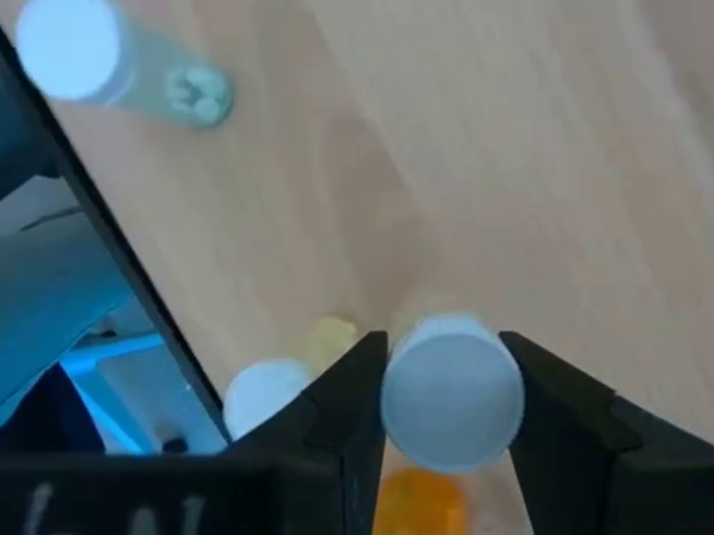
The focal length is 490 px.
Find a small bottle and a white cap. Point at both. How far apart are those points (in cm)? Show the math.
Small bottle: at (98, 61), depth ≈ 11.2 cm
White cap: at (72, 45), depth ≈ 11.2 cm
Difference in the image plane ≈ 0.8 cm
Depth difference = 11.2 - 11.2 = 0.0 cm
Straight-line distance = sqrt(difference in the image plane^2 + depth difference^2) = sqrt(0.8^2 + 0.0^2) = 0.8 cm
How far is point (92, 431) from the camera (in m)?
0.646
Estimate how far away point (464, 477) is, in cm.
18.2
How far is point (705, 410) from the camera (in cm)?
16.8
